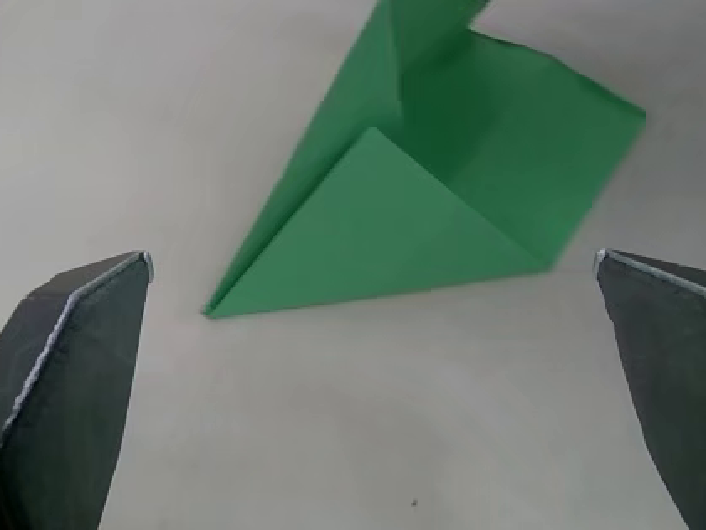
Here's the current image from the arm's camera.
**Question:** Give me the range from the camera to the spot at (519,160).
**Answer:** Approx. 222 mm.

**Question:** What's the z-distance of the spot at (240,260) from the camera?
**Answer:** Approx. 192 mm.

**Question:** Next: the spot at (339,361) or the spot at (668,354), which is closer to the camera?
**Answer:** The spot at (668,354).

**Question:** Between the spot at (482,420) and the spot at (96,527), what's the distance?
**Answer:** Approx. 119 mm.

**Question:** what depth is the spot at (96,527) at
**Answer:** Approx. 77 mm.

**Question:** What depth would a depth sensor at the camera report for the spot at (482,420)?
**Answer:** Approx. 178 mm.

